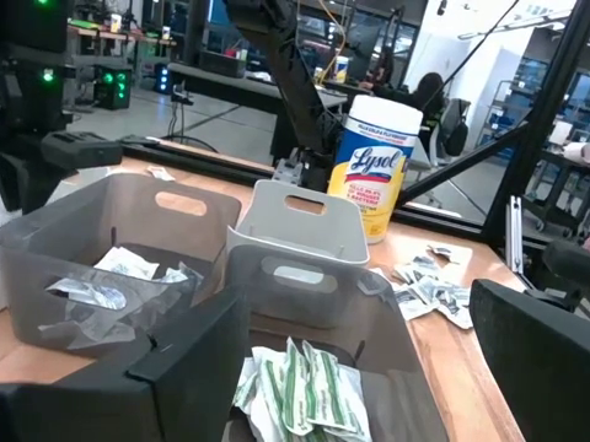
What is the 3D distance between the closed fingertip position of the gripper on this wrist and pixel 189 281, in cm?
20.2

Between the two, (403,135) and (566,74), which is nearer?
(403,135)

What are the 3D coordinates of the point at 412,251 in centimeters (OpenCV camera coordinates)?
(19.1, 4.9, 63.4)

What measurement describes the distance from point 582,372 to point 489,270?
24.87 inches

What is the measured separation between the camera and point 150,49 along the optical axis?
466.9cm

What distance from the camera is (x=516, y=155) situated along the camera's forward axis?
2.375 feet

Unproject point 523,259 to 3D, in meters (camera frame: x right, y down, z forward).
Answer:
(0.432, 0.073, 0.723)

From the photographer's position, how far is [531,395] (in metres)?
0.08

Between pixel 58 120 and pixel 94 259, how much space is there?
14.9cm

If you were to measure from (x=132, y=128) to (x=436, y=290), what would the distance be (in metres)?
3.54

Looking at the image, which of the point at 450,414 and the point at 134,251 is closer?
the point at 450,414

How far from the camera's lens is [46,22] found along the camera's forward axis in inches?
11.77

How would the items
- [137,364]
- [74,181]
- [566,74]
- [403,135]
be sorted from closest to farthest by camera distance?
[137,364] → [74,181] → [403,135] → [566,74]

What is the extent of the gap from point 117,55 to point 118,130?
1387mm

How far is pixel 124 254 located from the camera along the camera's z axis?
36.5 cm

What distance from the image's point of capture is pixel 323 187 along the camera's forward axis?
29.22 inches

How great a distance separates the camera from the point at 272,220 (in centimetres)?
54.5

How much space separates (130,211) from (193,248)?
78 mm

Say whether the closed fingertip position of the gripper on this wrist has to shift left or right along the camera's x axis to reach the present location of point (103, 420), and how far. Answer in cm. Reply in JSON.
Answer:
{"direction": "left", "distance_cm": 4.0}

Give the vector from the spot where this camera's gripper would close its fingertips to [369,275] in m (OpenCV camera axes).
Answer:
(0.048, 0.028, 0.237)

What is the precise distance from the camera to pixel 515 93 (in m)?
4.06

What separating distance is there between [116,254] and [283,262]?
150 millimetres

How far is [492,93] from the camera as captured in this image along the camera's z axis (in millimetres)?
4104

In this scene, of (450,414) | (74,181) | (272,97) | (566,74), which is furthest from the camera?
(272,97)

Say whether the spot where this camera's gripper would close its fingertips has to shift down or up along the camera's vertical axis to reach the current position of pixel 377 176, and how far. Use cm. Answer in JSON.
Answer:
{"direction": "up", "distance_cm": 8.6}

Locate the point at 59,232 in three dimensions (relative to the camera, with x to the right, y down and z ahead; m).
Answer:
(-0.204, 0.010, 0.358)

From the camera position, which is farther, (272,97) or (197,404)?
(272,97)
